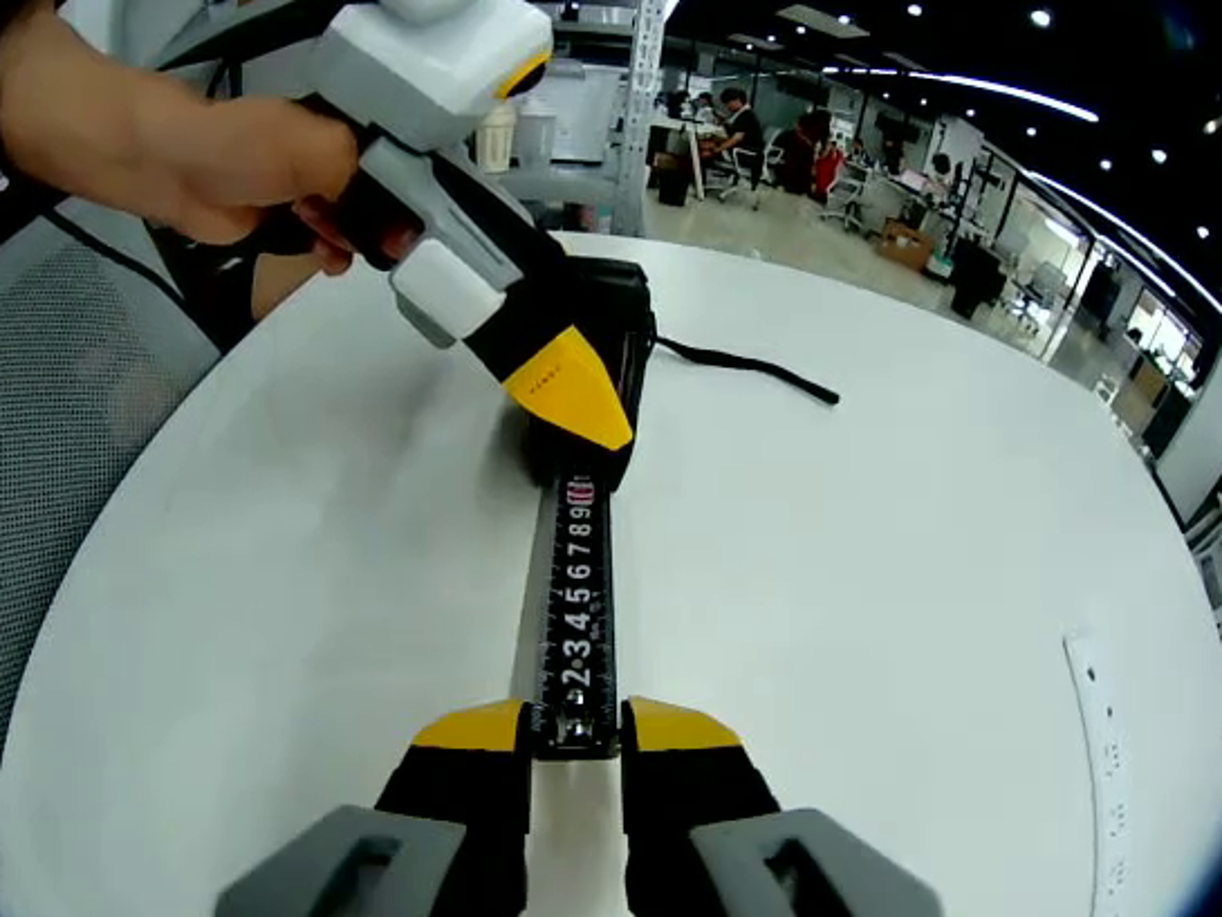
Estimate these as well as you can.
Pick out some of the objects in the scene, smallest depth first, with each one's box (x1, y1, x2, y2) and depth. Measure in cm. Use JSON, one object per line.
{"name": "gray metal shelf", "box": [496, 164, 619, 206], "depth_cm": 80.6}
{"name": "cardboard box", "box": [877, 220, 935, 274], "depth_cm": 321.7}
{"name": "white office chair", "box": [704, 148, 765, 211], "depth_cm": 329.1}
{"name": "white office chair", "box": [816, 164, 865, 229], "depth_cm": 369.8}

